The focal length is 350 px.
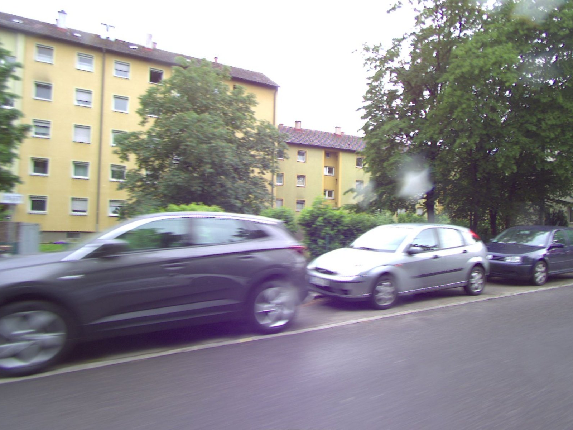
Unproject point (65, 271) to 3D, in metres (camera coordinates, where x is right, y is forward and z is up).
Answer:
(-2.22, 3.61, -0.55)

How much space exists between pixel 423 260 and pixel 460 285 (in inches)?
59.3

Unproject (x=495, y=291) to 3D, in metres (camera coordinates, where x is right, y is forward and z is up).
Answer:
(4.45, 7.38, -1.56)

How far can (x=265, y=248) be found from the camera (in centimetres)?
477

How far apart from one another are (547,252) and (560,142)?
27.7 ft

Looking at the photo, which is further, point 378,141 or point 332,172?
point 332,172

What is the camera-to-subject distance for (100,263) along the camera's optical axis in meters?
3.77

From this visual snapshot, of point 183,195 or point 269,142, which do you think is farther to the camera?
point 269,142

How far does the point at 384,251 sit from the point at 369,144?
48.1ft

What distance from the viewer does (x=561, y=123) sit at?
14.2 metres

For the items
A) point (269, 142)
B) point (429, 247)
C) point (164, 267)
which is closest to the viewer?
point (164, 267)

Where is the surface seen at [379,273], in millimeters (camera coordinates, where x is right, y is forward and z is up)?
(1616, 6103, -977)

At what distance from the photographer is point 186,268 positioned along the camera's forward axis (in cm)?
419

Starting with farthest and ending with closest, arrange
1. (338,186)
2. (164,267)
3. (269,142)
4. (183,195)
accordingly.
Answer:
(338,186), (269,142), (183,195), (164,267)

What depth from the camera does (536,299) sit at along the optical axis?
6.62m

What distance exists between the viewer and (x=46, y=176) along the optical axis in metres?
27.2

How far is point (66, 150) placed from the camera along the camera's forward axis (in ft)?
91.0

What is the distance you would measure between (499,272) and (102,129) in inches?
1162

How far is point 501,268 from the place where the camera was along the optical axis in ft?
28.8

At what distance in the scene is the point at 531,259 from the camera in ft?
28.1

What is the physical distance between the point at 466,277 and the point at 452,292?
0.43m

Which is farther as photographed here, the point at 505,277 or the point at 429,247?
the point at 505,277

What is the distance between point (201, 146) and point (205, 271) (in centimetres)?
1339
